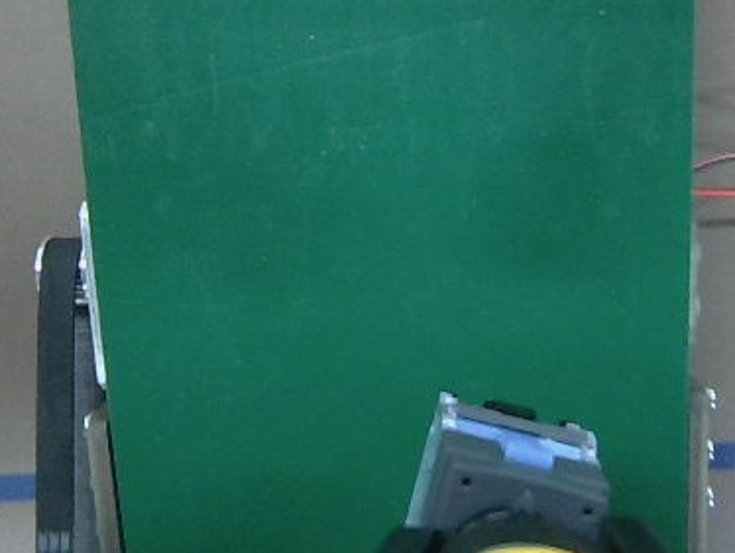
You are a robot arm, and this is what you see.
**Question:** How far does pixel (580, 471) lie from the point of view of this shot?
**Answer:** 6.4 inches

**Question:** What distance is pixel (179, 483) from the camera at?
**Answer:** 9.6 inches

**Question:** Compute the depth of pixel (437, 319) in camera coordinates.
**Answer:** 9.0 inches

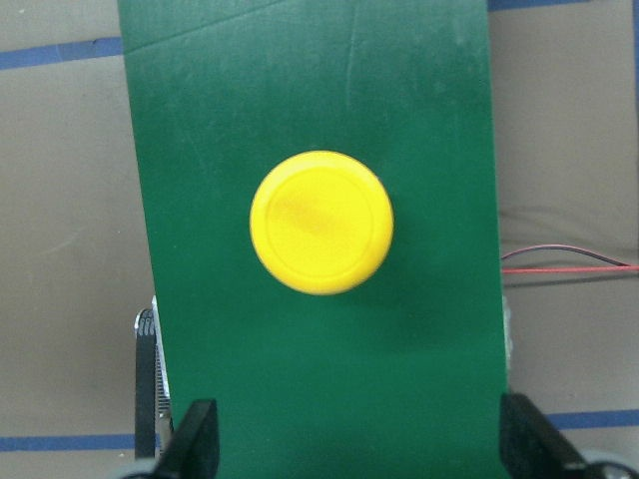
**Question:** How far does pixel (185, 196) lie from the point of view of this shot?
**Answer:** 7.7 inches

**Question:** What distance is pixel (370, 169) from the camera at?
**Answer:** 7.4 inches

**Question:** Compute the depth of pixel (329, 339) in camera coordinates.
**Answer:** 7.8 inches

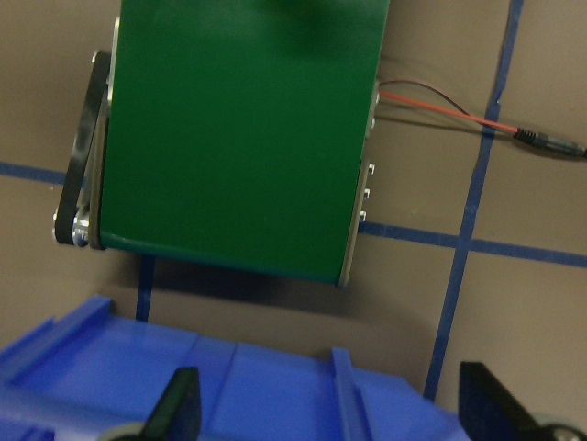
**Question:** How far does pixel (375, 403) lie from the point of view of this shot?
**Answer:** 11.0 inches

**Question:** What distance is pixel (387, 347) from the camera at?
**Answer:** 13.3 inches

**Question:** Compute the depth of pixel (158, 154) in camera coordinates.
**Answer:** 9.7 inches

